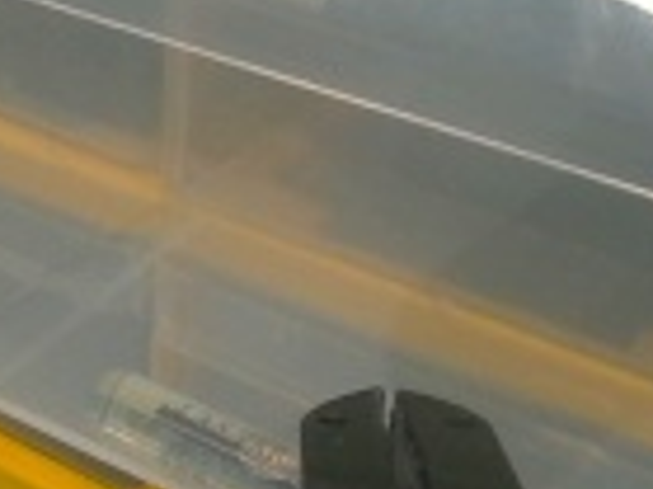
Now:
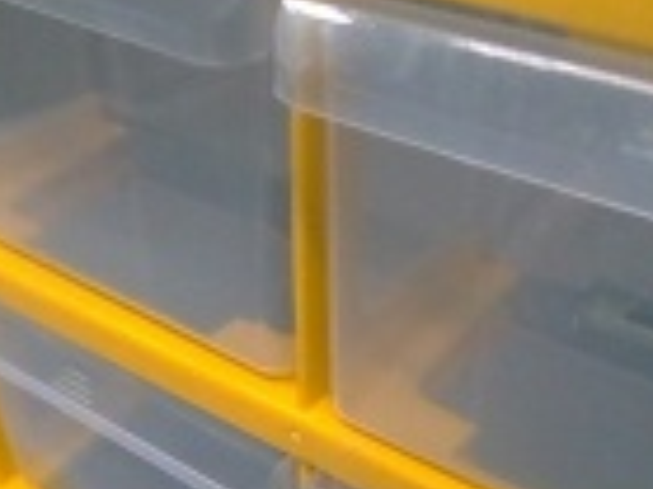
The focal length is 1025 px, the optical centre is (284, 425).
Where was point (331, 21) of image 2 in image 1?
out of view
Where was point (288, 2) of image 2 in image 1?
out of view
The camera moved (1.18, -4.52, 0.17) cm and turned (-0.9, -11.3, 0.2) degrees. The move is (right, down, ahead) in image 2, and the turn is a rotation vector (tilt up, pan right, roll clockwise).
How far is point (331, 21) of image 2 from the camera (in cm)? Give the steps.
In image 1: out of view, so can't triangulate
Depth ~ 13.6 cm
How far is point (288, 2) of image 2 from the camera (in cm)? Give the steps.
In image 1: out of view, so can't triangulate
Depth ~ 14.0 cm
